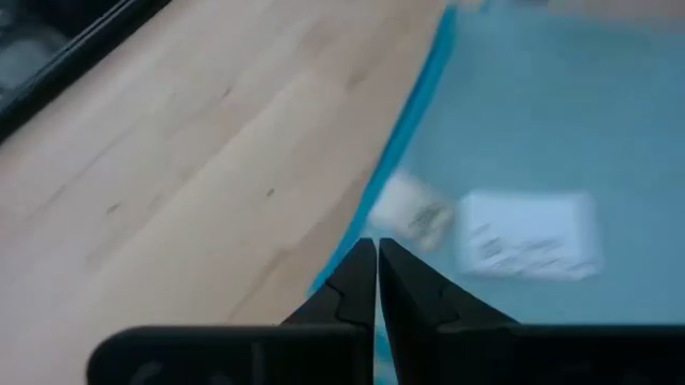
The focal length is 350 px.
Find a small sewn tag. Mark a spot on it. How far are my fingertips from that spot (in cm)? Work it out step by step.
Where the fingertips would meet: at (377, 256), depth ≈ 11.0 cm
Small sewn tag: at (410, 212), depth ≈ 17.4 cm
Ahead = object depth - fingertip depth = 17.4 - 11.0 = 6.4 cm
Right of the fingertips ≈ 2.3 cm
Down from the fingertips ≈ -1.1 cm
Distance = √(ahead² + right² + down²) = √(6.4² + 2.3² + (-1.1)²) = 6.9 cm
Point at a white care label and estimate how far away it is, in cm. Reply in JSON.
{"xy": [527, 236], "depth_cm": 15.3}
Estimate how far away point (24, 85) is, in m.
0.315
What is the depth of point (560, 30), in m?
0.197
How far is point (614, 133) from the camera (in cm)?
16.2
